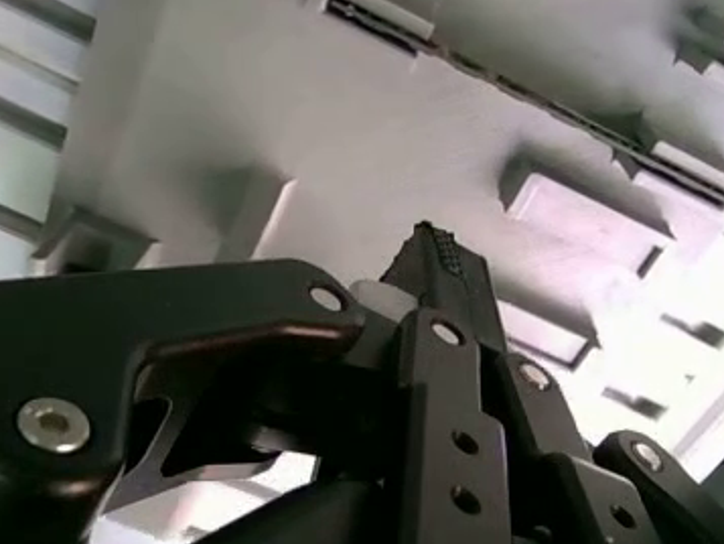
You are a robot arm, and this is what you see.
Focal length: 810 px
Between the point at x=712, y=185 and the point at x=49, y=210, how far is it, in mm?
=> 223
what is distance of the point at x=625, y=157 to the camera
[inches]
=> 10.0
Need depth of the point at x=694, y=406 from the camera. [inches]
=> 12.5
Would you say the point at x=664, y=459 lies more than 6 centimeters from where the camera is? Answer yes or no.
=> Yes.
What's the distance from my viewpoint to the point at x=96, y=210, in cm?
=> 28.9
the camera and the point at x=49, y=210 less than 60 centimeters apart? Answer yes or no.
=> Yes.
